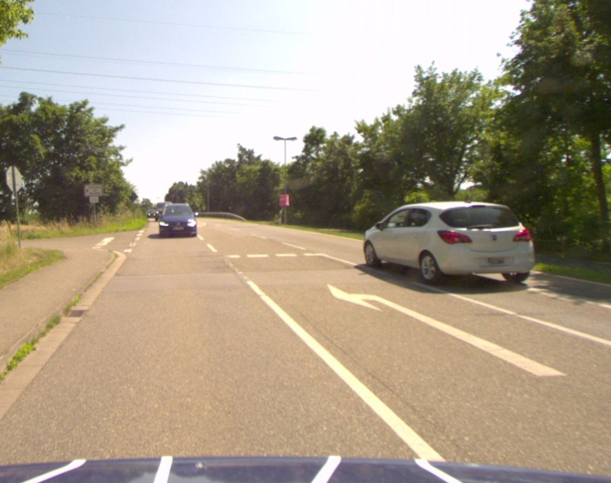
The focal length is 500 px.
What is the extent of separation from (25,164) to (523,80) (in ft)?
84.7

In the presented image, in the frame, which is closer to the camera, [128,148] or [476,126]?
[476,126]

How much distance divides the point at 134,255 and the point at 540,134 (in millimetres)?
13609

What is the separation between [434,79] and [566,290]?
23743 millimetres

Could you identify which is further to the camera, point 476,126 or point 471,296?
point 476,126

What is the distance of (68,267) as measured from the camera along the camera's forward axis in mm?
11756

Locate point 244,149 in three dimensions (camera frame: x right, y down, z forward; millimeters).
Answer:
(-9951, -14169, 76766)

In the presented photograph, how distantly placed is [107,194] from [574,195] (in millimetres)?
24471

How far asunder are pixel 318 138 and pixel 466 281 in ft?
136

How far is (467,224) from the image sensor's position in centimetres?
953

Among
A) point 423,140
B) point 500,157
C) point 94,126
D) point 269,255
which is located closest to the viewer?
point 269,255

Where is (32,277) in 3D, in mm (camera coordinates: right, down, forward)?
(-6087, 870, 10024)

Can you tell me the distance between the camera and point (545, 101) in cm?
1752

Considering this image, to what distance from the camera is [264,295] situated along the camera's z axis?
9.10m

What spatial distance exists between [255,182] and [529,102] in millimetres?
46582

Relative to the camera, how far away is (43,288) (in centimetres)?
886

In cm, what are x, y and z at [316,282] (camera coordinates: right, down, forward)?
(9, 83, 1066)

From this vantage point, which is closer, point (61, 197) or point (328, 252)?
point (328, 252)

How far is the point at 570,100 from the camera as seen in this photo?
16.8 metres

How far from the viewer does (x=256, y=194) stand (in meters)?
62.1

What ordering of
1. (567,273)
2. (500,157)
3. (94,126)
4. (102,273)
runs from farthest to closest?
(94,126) > (500,157) > (102,273) > (567,273)

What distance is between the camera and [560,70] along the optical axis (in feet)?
54.8

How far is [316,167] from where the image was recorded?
5003 centimetres
